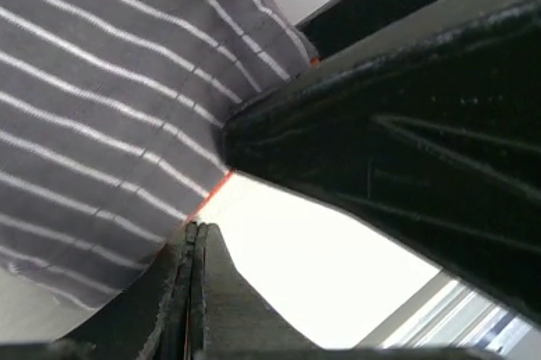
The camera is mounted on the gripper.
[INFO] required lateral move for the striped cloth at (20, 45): left
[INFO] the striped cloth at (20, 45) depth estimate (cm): 9.6
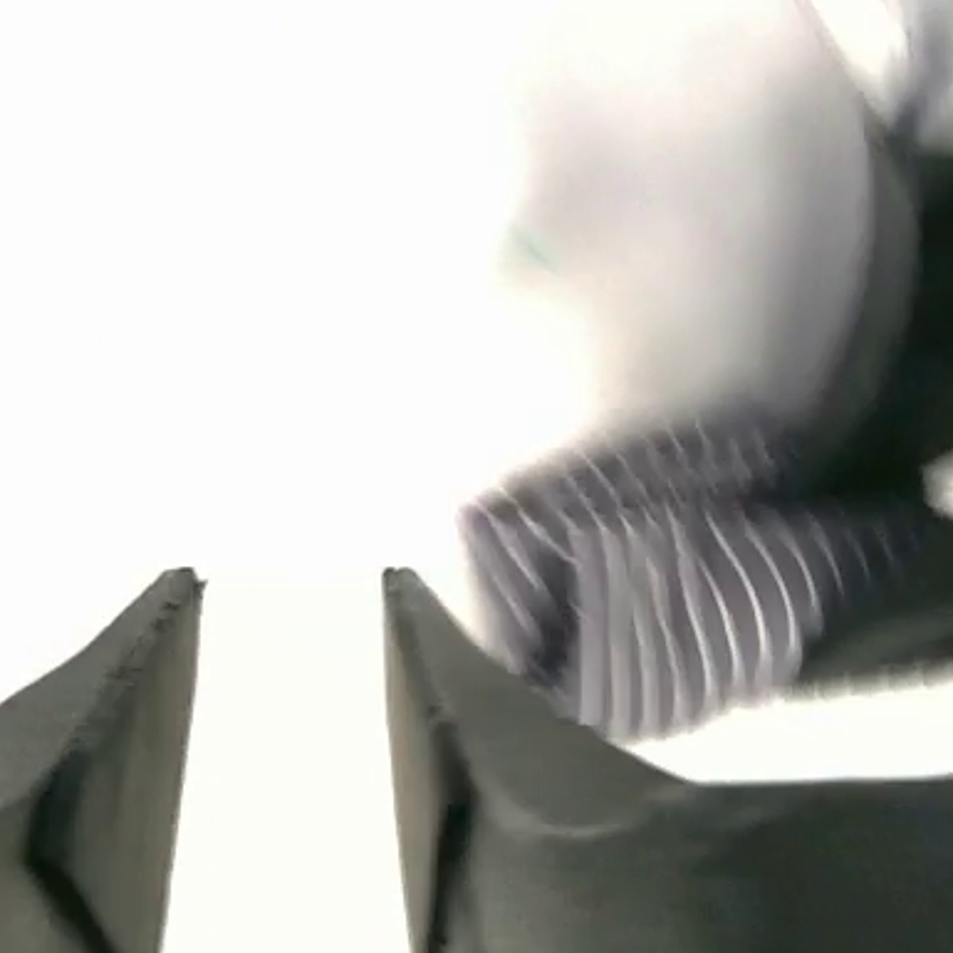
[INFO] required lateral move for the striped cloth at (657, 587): right
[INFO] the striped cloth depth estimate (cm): 22.6
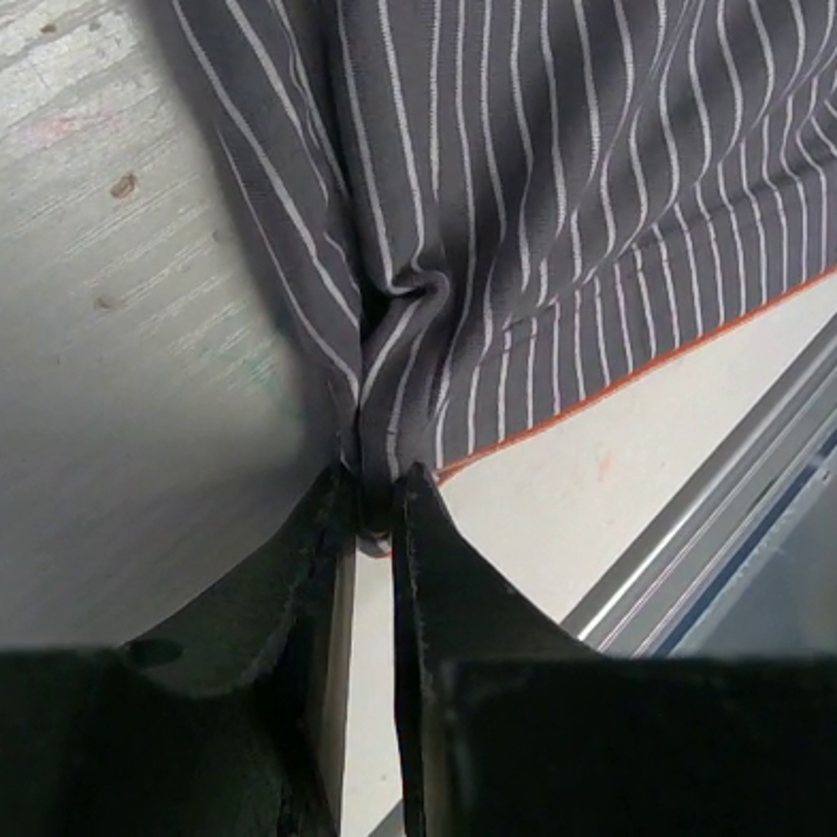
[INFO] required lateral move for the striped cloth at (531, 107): right
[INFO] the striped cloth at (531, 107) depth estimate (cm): 14.0
